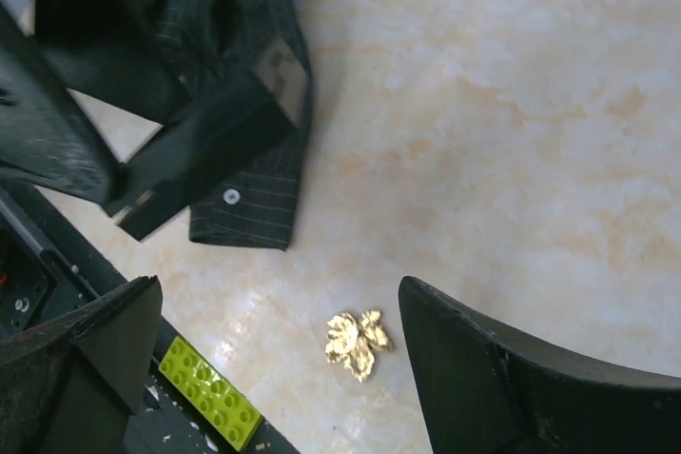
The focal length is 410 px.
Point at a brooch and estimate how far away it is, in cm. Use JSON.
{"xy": [357, 344], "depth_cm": 25.8}
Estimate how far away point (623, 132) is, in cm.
22.3
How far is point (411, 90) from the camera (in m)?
0.284
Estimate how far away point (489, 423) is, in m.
0.085
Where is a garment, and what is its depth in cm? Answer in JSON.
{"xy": [262, 212], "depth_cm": 30.5}
